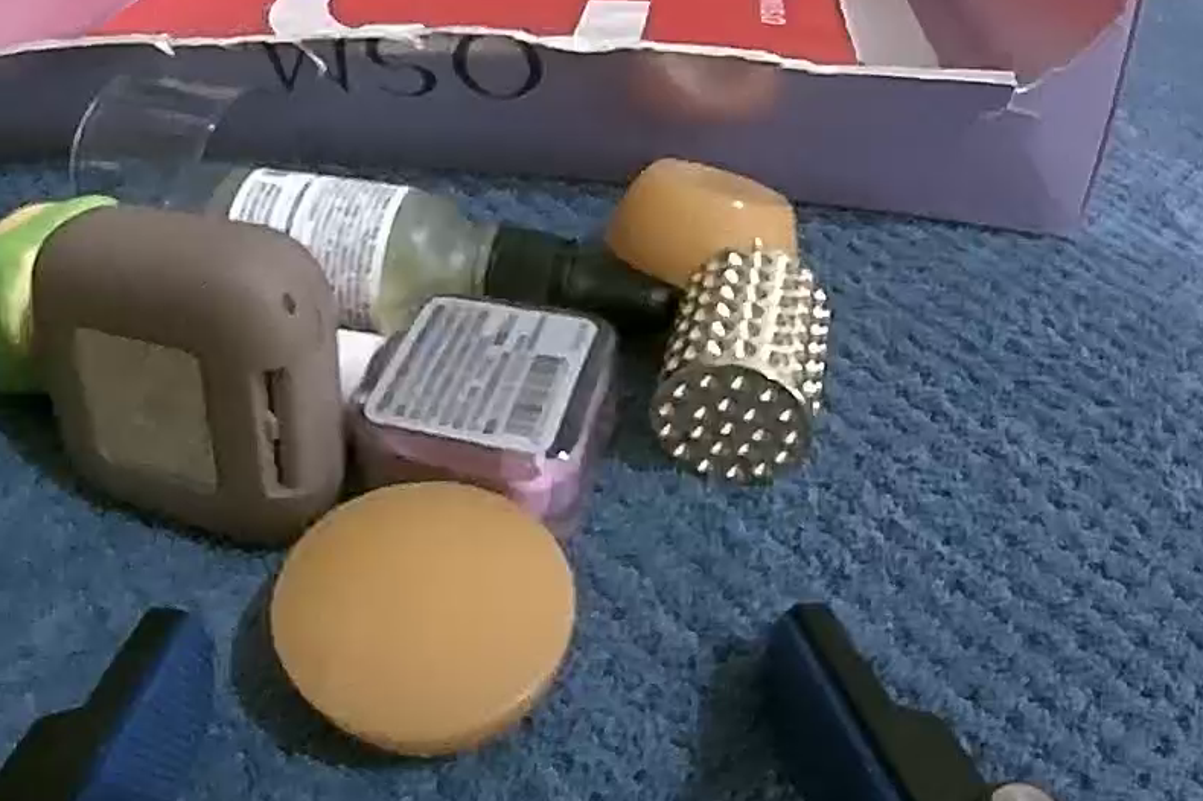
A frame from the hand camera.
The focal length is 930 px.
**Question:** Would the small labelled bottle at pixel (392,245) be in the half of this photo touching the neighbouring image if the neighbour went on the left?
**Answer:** Yes

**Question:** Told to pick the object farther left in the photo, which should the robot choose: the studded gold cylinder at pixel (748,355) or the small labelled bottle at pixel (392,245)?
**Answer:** The small labelled bottle

